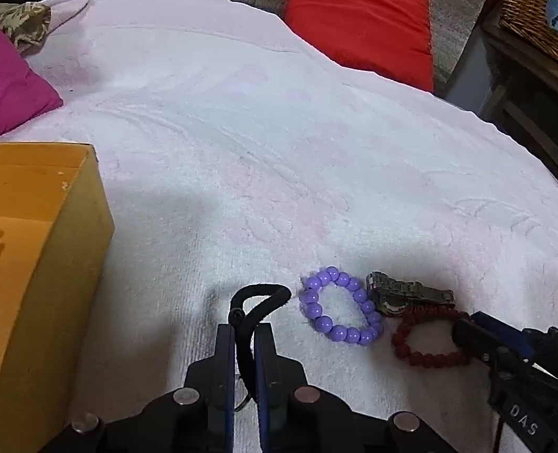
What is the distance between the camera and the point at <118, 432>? About 0.061 m from the camera.
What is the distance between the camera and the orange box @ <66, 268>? About 0.109 m from the camera.
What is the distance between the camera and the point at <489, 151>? About 0.450 m from the camera.
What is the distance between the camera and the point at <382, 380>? About 0.156 m from the camera.
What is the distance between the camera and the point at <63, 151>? About 0.128 m from the camera.
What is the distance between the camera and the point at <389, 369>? About 0.162 m from the camera.
